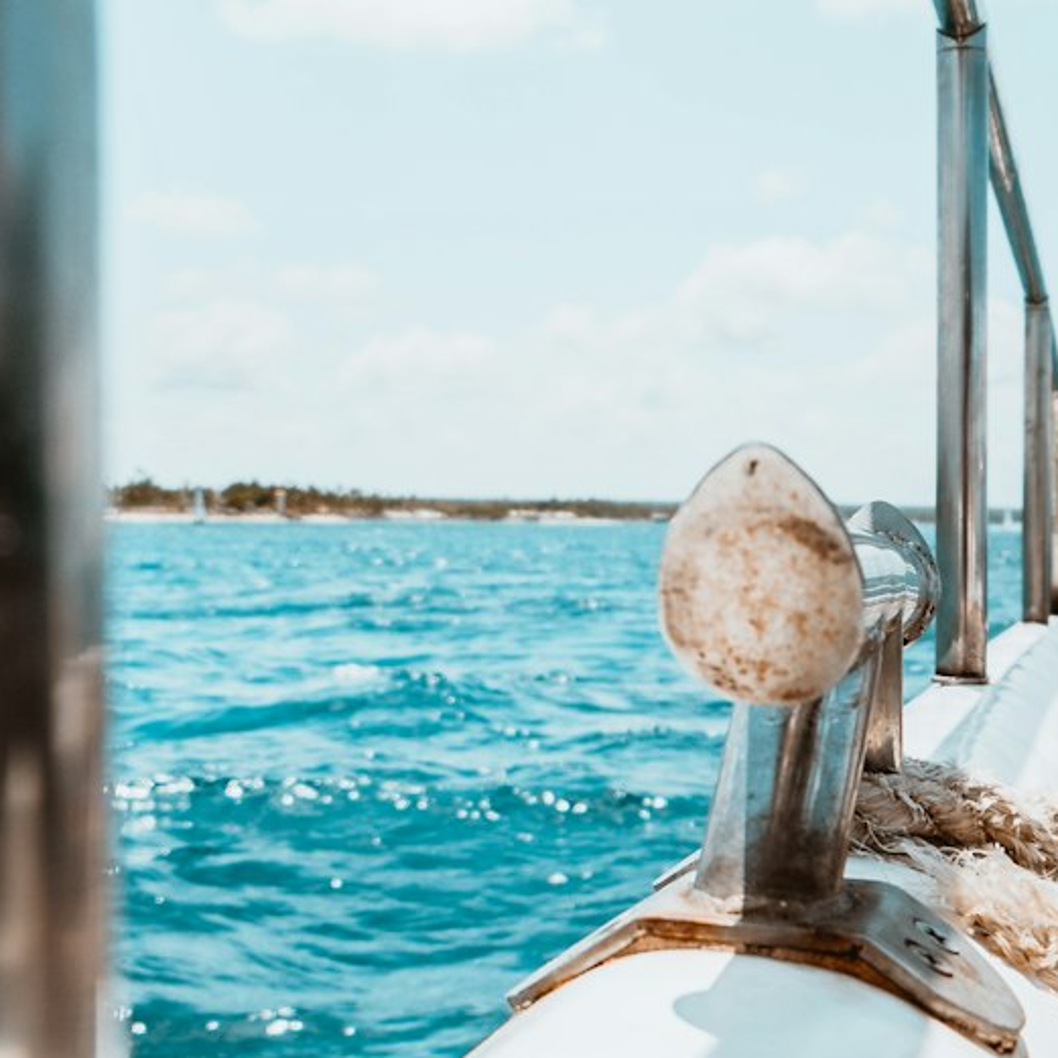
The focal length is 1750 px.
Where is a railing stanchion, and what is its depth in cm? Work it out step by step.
Pixel: (961, 356)
Edges: (961, 39), (961, 679)
Span in the image = 679 - 39 = 640 px
Physical span ≈ 58.0 cm
Depth = focal length × physical span / span in the image = 1750 × 58.0 / 640 = 158.6 cm
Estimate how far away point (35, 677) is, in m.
0.288
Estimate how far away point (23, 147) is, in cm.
28.3
